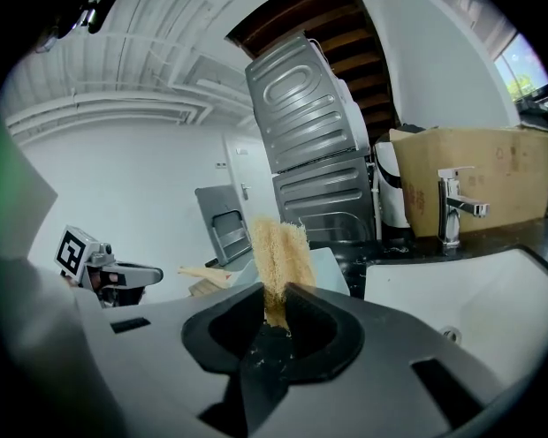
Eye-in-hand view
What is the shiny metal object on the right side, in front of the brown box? It is a chrome faucet.
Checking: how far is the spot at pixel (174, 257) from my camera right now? 143.3 cm.
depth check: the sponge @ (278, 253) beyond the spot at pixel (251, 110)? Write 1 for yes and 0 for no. 0
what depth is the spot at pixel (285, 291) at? 10.0 cm.
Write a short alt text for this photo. A wide-angle view from a gripper holding a tan, rough-textured piece of material in a white-walled room with a sink.
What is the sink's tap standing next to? The tap is standing next to a brown cardboard box.
